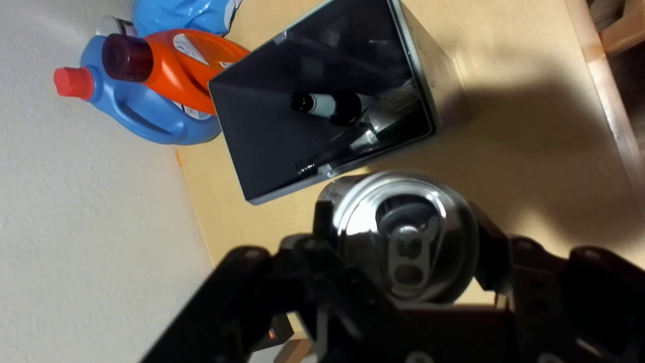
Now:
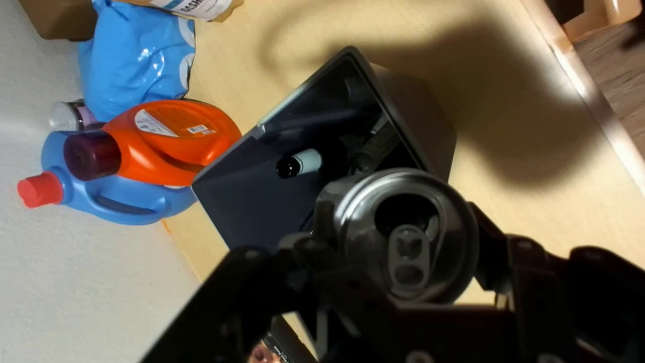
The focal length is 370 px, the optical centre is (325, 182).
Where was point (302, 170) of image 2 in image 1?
[314, 109]
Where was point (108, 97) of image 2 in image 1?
[154, 18]
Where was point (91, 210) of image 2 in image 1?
[114, 115]
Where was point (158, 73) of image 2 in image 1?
[205, 6]
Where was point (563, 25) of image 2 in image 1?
[600, 32]
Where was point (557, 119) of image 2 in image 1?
[573, 123]
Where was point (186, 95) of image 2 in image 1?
[226, 35]
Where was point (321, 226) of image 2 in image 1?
on the gripper
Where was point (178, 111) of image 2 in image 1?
[215, 45]
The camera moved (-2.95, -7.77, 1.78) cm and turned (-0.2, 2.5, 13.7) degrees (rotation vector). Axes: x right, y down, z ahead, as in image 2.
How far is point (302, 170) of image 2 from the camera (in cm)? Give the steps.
Match in image 1: (314, 109)
Lens distortion: small
Without the rotation = (314, 109) rotated by (0.2, -2.5, -13.7) degrees = (281, 114)
Disparity in y = 114 - 170 = -56 px
Pixels from centre = 114 - 182 = -68 px
Depth = (focal length * move down - pixels from centre * move ahead) / disparity = (370 * (-7.77) - (-68) * 1.78) / (-56) = (-2874.9 - (-121.04)) / (-56) = -2753.86 / (-56) = 49.2 cm
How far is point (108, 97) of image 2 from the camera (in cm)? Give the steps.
Match in image 1: (154, 18)
Lens distortion: small
Without the rotation = (154, 18) rotated by (0.2, -2.5, -13.7) degrees = (99, 61)
Disparity in y = 61 - 97 = -36 px
Pixels from centre = 61 - 182 = -121 px
Depth = (focal length * move down - pixels from centre * move ahead) / disparity = (370 * (-7.77) - (-121) * 1.78) / (-36) = (-2874.9 - (-215.38)) / (-36) = -2659.52 / (-36) = 73.9 cm
